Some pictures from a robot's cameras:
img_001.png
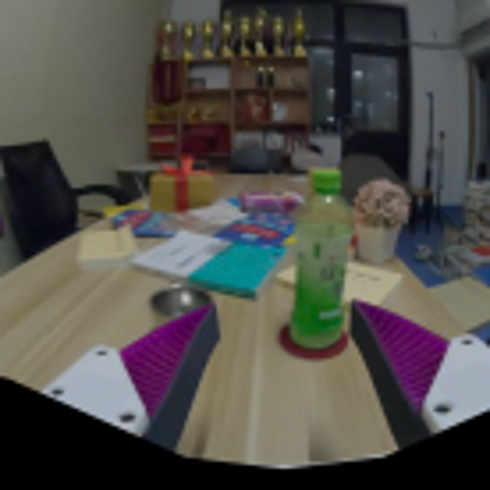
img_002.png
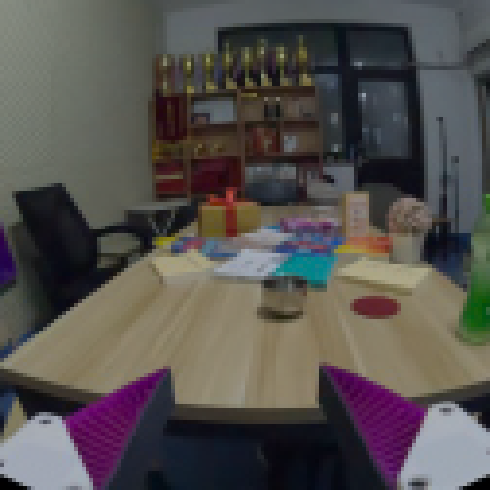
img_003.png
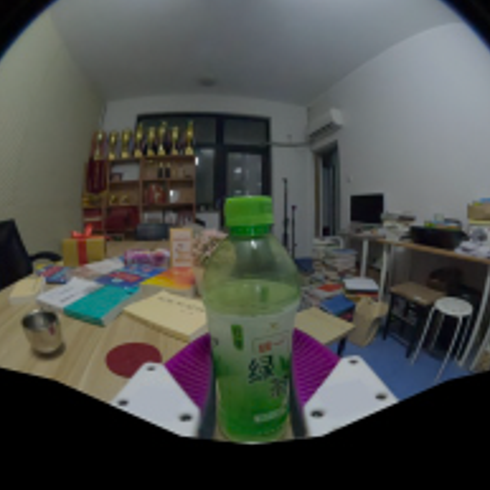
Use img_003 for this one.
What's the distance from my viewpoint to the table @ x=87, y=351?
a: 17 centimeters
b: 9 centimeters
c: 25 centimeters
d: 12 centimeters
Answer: c
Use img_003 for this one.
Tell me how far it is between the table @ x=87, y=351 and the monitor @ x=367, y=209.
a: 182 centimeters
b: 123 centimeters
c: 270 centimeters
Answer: c
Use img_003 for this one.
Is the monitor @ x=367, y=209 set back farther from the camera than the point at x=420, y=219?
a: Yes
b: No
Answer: a
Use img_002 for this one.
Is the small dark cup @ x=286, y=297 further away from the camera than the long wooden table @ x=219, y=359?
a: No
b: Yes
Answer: b
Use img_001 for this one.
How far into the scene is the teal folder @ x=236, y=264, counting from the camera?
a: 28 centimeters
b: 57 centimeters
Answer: b
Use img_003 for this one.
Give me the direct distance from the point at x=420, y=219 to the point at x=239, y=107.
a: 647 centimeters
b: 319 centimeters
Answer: b
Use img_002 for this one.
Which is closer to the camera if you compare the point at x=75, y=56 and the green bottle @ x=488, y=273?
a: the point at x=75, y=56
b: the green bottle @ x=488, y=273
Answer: b
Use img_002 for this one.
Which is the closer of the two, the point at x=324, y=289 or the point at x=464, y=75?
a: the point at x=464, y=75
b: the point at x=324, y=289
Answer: b
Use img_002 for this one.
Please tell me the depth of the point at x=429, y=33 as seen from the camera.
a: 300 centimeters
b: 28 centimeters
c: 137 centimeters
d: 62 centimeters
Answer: a
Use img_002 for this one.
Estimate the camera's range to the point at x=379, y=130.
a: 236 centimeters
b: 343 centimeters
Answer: b
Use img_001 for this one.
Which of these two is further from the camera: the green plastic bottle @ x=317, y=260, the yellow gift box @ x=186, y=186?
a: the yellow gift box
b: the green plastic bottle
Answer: a
